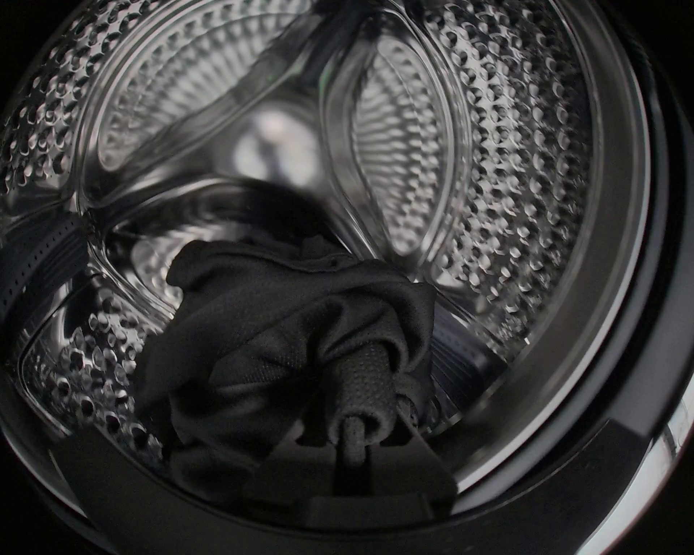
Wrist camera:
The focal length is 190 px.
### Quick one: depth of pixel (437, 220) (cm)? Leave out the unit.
26.1

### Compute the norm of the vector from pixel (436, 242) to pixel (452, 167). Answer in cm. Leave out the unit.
11.6

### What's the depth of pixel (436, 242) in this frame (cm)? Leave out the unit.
27.1

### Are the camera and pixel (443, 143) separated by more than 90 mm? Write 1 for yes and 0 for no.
1

